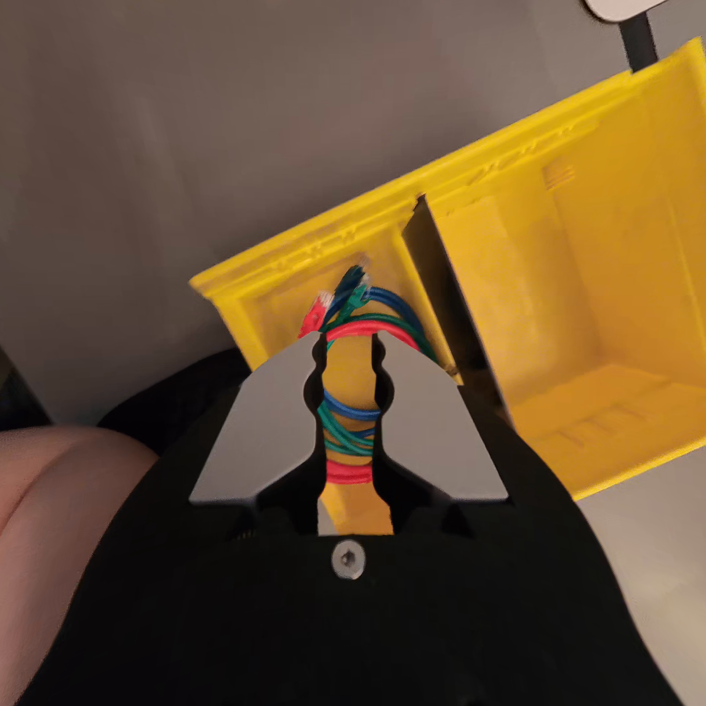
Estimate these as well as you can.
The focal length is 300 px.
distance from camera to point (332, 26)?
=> It's about 9.0 in away.
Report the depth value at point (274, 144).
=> The camera is 9.5 in from point (274, 144).
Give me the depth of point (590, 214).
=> Depth: 9.0 in.
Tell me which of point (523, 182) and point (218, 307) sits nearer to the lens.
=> The nearer one is point (218, 307).
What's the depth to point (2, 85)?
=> Around 8.9 in.
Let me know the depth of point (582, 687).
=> The camera is 1.5 in from point (582, 687).
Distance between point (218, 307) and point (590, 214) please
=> I'd say 11.3 in.
